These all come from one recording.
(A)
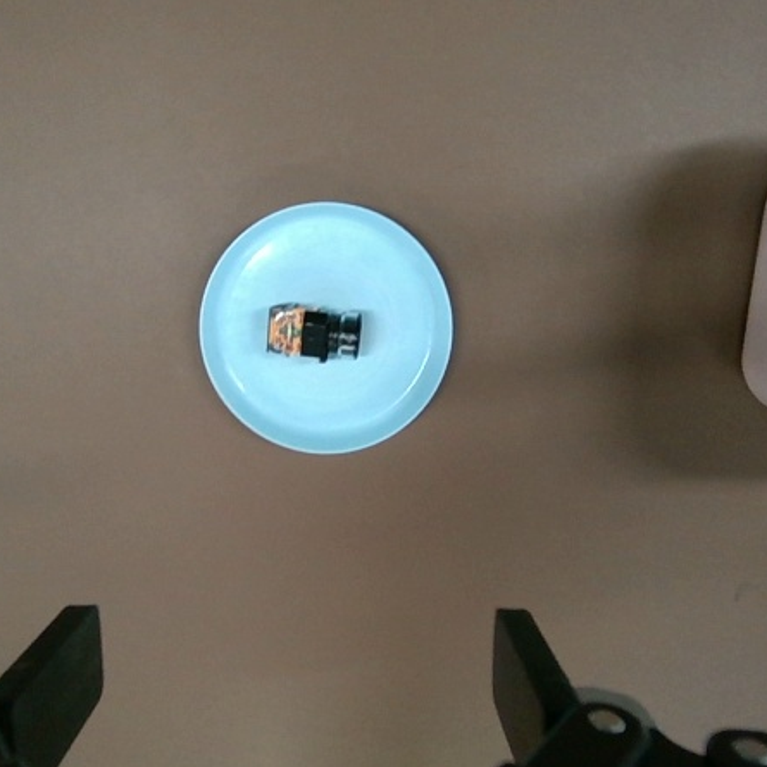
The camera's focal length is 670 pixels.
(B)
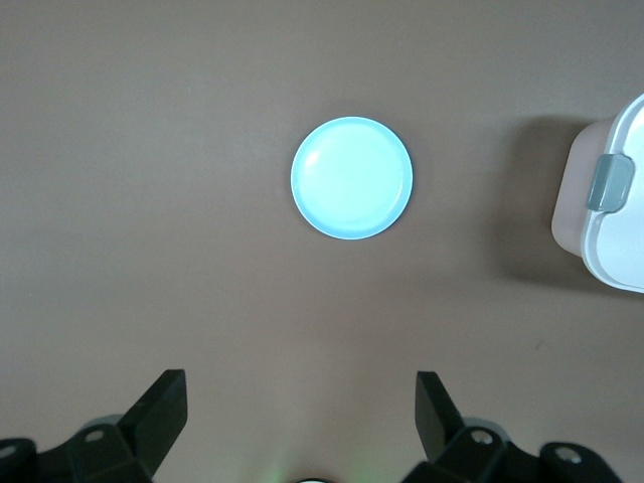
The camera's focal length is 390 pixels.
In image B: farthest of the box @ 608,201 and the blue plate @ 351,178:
The blue plate.
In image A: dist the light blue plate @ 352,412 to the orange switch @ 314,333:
0.078 m.
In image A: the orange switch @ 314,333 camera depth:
0.474 m.
